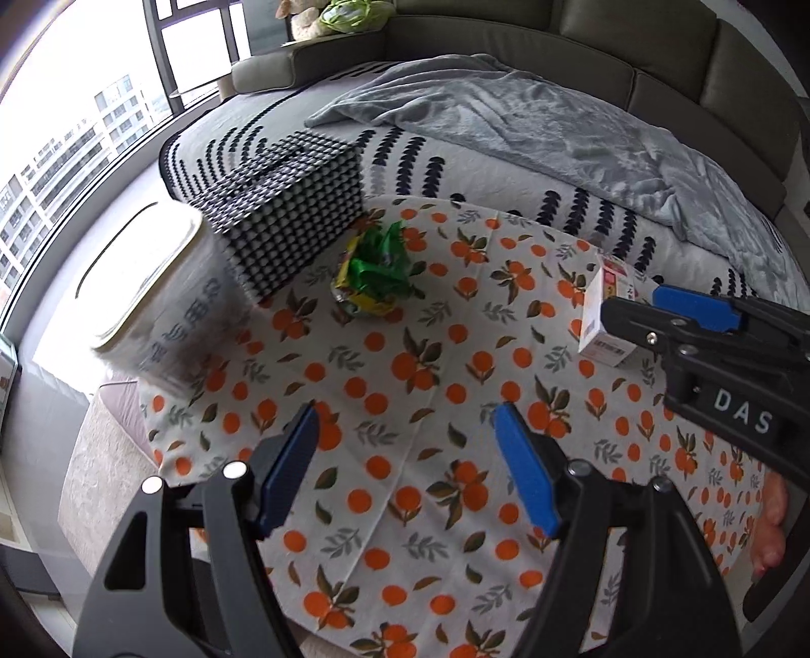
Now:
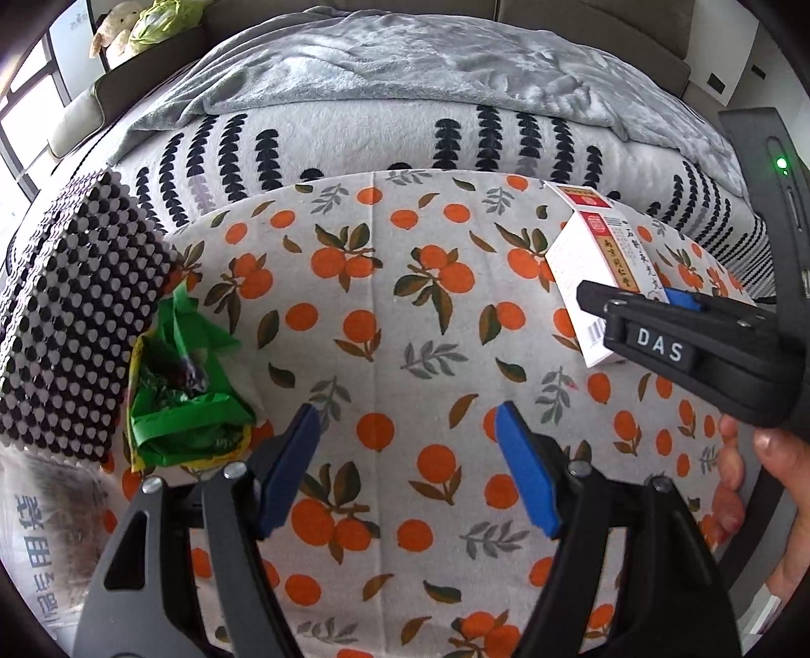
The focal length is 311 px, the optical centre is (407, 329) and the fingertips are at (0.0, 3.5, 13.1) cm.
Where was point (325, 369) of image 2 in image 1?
[443, 296]
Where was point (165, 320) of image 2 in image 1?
[376, 235]
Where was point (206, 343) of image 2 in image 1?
[399, 253]
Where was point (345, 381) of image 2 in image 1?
[451, 305]
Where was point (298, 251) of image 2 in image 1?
[445, 238]
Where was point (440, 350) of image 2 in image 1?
[504, 311]
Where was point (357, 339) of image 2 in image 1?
[464, 290]
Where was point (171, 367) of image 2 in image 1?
[371, 256]
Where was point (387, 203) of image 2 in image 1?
[501, 231]
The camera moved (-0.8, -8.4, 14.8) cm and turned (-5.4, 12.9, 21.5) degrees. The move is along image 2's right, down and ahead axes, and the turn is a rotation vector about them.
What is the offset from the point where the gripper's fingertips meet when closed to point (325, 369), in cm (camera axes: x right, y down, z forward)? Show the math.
Match in image 1: (443, 296)
Lens distortion: small
Without the rotation = (443, 296) rotated by (5.4, -12.9, -21.5) degrees = (354, 268)
Shift in y = 268 - 369 = -101 px
Pixels from centre = 268 - 329 = -61 px
Depth = (focal length · move down - pixels from centre · move ahead) / shift = (311 · (-8.4) - (-61) · 14.8) / (-101) = (-2612.4 - (-902.8)) / (-101) = -1709.6 / (-101) = 16.9 cm
Right of the camera = (x - centre x) · depth / focal length = (325 - 407) · 16.9 / 311 = -4.5 cm
Down from the camera = (y - centre y) · depth / focal length = (369 - 329) · 16.9 / 311 = 2.2 cm
From the fingertips = (right, down, depth) - fingertips = (-4.5, 2.2, 16.9) - (0.0, 3.5, 13.1) = (-4.5, -1.3, 3.8) cm
Would the fingertips close on that exact spot? no
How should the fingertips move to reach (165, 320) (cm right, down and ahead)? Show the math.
Match in image 1: (376, 235)
Lens distortion: too large to triangulate
Depth ≈ 12.3 cm
Right of the camera ≈ -12.3 cm
Down from the camera ≈ -0.5 cm
From the fingertips = (right, down, depth) - fingertips = (-12.3, -0.5, 12.3) - (0.0, 3.5, 13.1) = (-12.3, -4.0, -0.8) cm
Would the fingertips close on that exact spot? no
